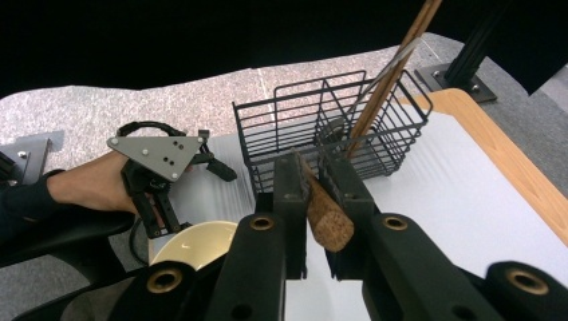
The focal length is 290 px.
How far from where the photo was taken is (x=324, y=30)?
115.3 centimetres

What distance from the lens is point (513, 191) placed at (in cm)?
41.7

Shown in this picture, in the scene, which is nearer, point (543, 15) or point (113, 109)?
point (543, 15)

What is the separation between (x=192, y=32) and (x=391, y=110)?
79.3cm

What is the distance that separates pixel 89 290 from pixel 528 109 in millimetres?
1838

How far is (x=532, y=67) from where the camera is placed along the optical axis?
44.23 inches

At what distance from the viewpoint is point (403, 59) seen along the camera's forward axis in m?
0.333

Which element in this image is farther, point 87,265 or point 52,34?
point 52,34

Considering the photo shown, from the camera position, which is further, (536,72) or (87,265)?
(536,72)

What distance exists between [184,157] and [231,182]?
12.6 centimetres

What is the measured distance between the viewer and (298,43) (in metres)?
1.169

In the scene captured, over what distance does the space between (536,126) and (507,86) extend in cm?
27.8

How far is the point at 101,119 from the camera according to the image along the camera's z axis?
4.339ft

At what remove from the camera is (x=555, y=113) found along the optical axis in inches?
54.84

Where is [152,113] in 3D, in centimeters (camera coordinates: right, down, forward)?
(-61.2, -22.0, 135.7)

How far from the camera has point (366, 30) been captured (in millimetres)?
1219

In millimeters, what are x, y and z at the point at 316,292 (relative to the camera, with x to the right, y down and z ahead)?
(39, 155, 338)

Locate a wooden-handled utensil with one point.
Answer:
(324, 211)
